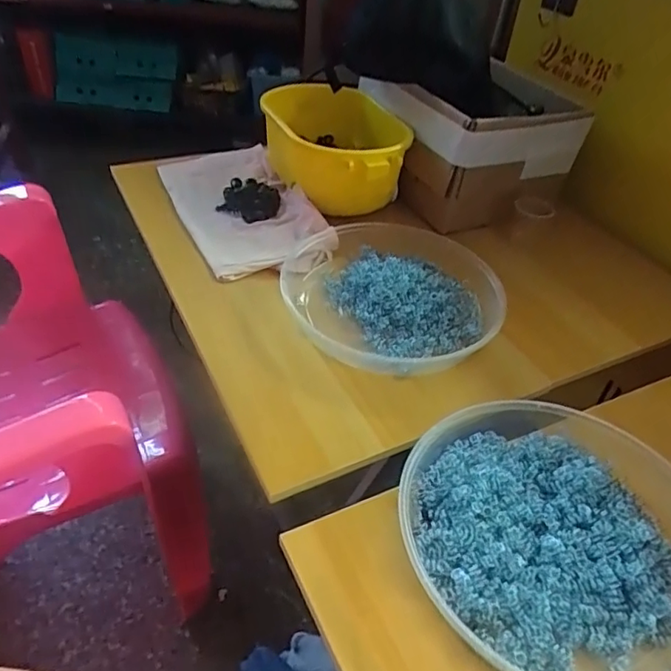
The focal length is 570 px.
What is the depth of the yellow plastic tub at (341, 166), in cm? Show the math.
Edges: (266, 139), (413, 139)
Physical size ≈ 20.2 cm
Apparent size = 413 - 266 = 147 px
Distance from the camera = focal length × physical size / apparent size = 570 × 20.2 / 147 = 78.3 cm
